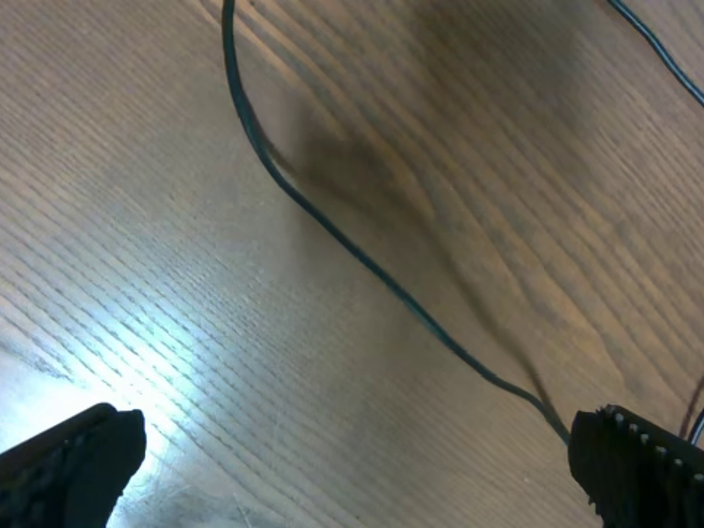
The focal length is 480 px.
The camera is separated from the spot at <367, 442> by 266 millimeters.
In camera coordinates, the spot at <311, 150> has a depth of 251 millimeters.
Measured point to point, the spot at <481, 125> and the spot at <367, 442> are 189 millimeters apart.
